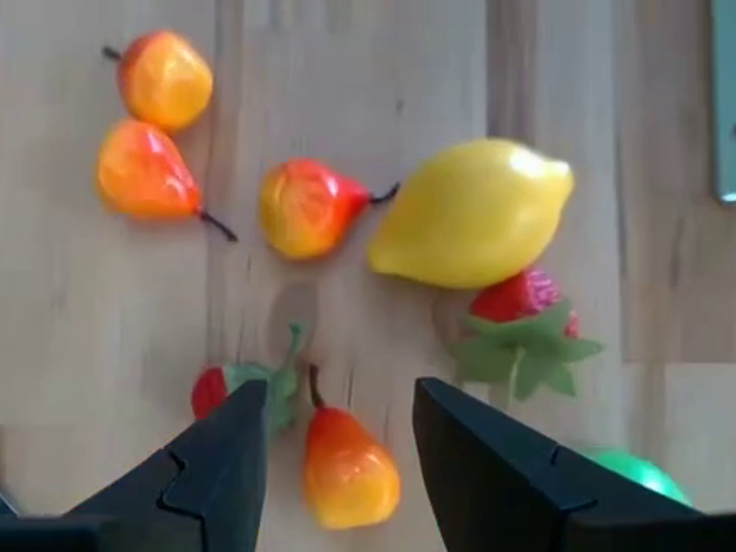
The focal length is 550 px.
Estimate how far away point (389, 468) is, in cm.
15.9
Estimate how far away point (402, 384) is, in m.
0.183
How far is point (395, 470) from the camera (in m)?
0.162
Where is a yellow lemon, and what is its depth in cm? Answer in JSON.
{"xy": [473, 213], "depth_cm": 15.3}
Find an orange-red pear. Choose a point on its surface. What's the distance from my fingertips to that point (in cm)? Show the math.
Where the fingertips would meet: pixel (350, 396), depth ≈ 10.9 cm
Orange-red pear: pixel (348, 473), depth ≈ 15.5 cm
Ahead = object depth − fingertip depth = 15.5 − 10.9 = 4.6 cm
Right of the fingertips ≈ 0.4 cm
Down from the fingertips ≈ 3.0 cm
Total distance = √(ahead² + right² + down²) = √(4.6² + 0.4² + 3.0²) = 5.5 cm
